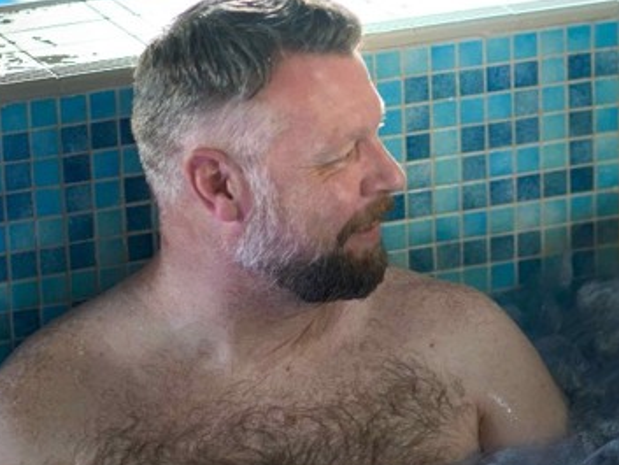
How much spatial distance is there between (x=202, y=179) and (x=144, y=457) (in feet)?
1.48

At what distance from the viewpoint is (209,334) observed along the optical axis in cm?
356

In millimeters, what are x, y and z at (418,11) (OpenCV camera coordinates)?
(202, -412, 4110)

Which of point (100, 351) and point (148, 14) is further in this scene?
point (148, 14)

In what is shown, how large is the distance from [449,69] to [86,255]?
0.75m

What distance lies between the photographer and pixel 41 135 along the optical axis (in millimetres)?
3802

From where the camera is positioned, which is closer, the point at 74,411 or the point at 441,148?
the point at 74,411

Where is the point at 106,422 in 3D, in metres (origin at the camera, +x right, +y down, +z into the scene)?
(-0.31, 0.29, 3.49)

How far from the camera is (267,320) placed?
356 centimetres

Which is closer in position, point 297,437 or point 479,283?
point 297,437

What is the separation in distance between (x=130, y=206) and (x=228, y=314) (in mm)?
434

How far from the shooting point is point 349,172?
11.2ft

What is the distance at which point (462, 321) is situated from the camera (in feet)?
12.0

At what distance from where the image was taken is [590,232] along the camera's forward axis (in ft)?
14.1

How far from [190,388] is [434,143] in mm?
804

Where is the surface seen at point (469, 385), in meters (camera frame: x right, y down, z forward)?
(0.26, 0.25, 3.63)

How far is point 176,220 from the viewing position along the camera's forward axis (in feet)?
11.4

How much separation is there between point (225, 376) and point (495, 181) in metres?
0.84

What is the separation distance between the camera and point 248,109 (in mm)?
3360

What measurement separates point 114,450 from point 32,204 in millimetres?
547

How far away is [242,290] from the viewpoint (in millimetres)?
3511
